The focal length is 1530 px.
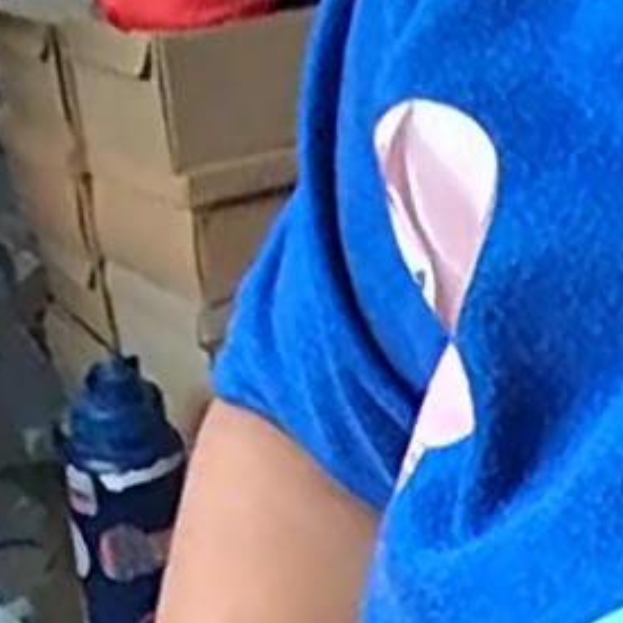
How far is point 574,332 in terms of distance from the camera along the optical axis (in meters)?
0.20

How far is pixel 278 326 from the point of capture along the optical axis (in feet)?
1.13

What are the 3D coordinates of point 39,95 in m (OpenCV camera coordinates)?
(-0.225, -0.178, 1.287)

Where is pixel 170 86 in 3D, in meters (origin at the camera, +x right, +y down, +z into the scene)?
(-0.101, -0.162, 1.117)

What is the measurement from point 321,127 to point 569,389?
13.0 centimetres

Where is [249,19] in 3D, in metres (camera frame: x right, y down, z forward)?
(-0.045, -0.214, 1.139)

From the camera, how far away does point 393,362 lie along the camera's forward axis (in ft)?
0.98

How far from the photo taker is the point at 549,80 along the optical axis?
0.21 meters

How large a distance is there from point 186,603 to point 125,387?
0.78m

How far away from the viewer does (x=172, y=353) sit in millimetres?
1184

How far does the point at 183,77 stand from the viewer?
1.12 m

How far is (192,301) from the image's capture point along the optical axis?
119.0cm

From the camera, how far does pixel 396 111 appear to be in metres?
0.23

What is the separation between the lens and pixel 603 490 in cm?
18.4

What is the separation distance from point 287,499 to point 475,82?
0.15m
